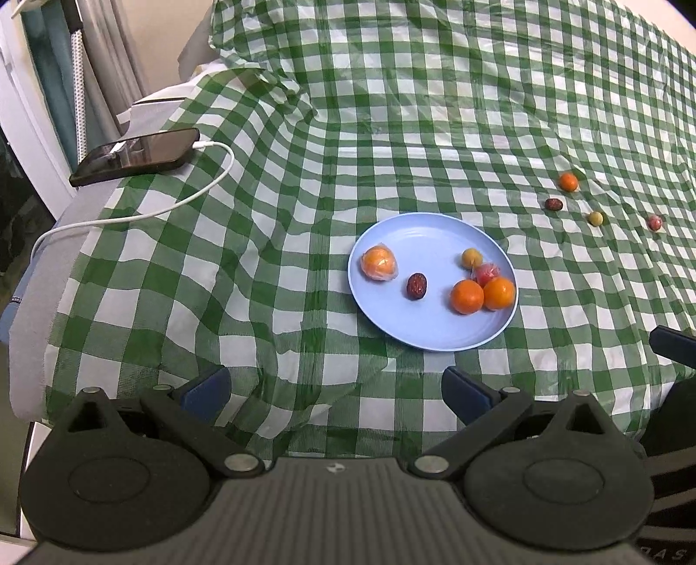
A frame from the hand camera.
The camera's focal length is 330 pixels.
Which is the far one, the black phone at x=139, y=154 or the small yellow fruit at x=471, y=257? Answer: The small yellow fruit.
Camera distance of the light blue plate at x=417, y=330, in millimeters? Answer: 326 mm.
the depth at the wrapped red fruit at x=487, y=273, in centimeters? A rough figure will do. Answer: 34 cm.
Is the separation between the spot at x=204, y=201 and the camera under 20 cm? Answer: No.
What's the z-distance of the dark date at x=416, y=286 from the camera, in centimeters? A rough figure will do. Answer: 34 cm.
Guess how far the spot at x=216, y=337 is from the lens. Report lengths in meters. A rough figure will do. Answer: 0.26 m.
